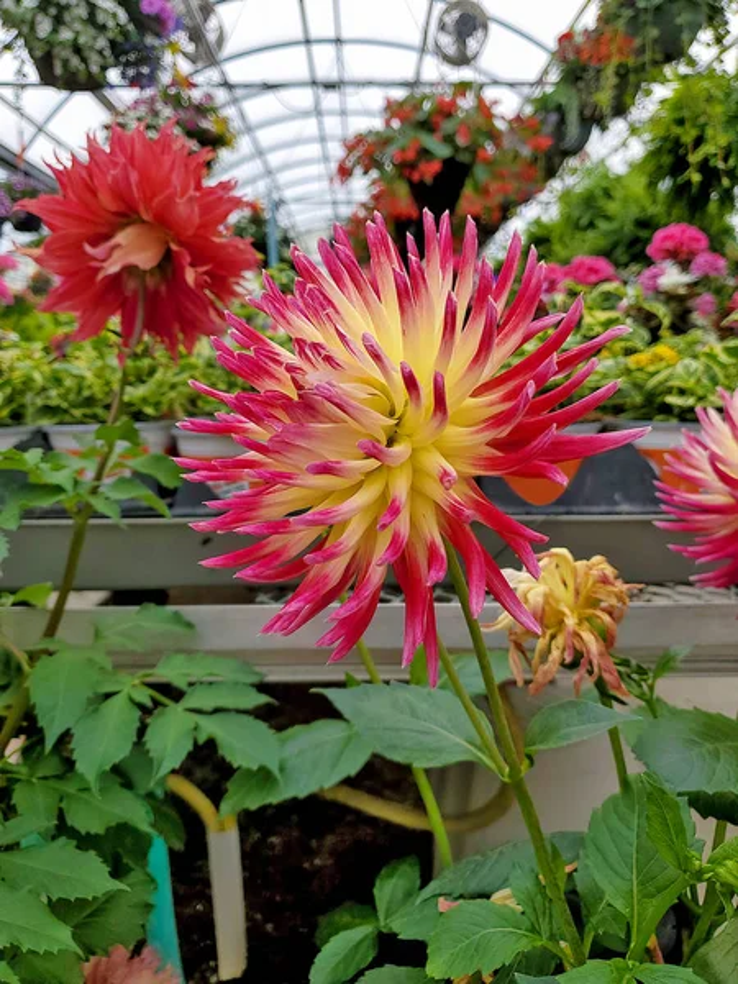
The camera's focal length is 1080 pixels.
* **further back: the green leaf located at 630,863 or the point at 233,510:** The green leaf located at 630,863.
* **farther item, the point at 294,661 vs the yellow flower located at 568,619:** The point at 294,661.
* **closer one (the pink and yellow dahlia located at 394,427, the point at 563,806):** The pink and yellow dahlia located at 394,427.
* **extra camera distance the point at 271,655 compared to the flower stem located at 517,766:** 25 centimeters.
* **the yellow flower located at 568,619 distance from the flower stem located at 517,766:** 7 centimeters.
